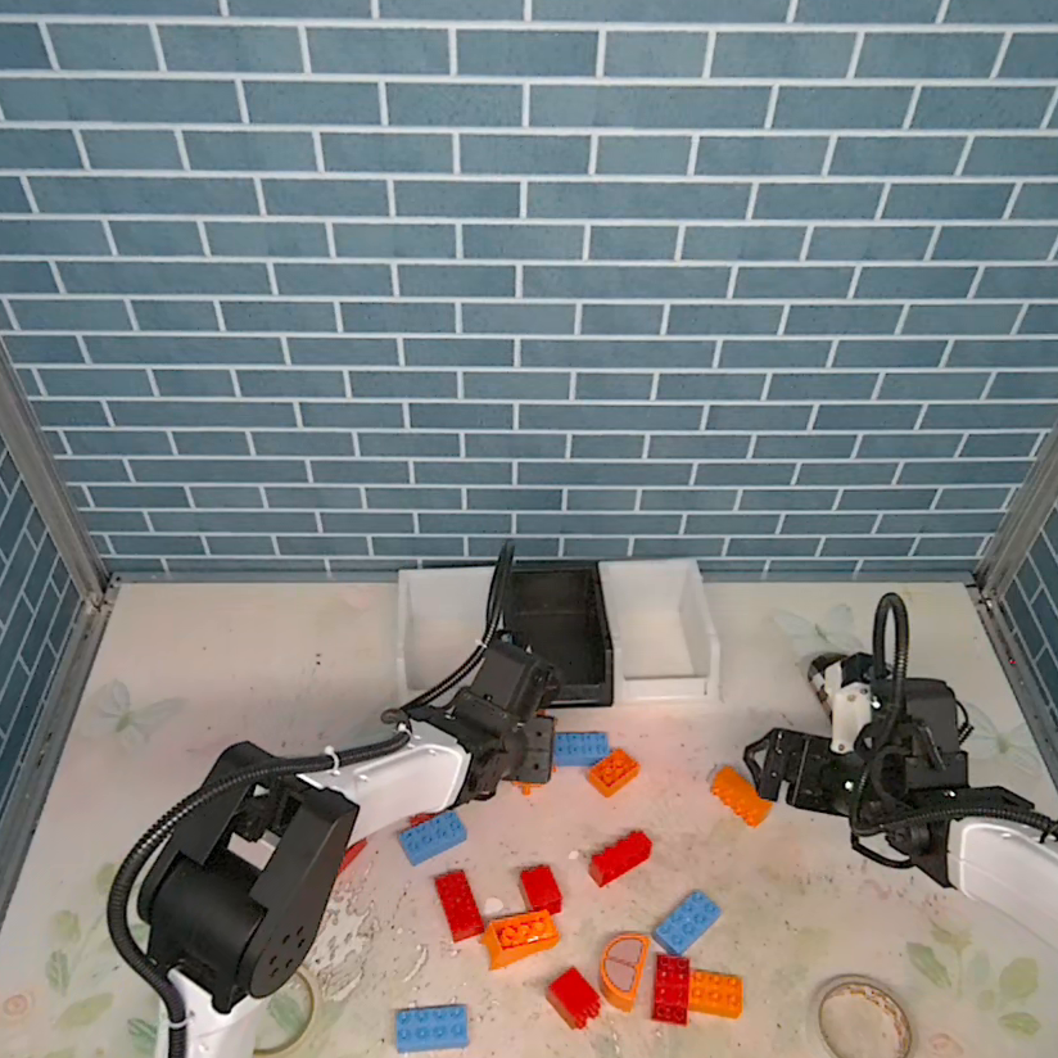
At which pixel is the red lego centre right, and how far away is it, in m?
(624, 857), 0.963 m
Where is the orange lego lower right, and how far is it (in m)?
(719, 993), 0.870 m
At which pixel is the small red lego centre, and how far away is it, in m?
(538, 886), 0.934 m
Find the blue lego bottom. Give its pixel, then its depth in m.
(446, 1026), 0.851 m
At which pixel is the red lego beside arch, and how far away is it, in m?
(670, 1000), 0.869 m
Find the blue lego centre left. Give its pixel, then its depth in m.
(423, 842), 0.976 m
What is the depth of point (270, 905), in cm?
54.3
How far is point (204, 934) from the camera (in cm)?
54.6
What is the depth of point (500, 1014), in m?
0.878
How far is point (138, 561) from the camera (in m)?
1.257
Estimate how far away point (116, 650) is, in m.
1.163
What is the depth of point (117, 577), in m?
1.267
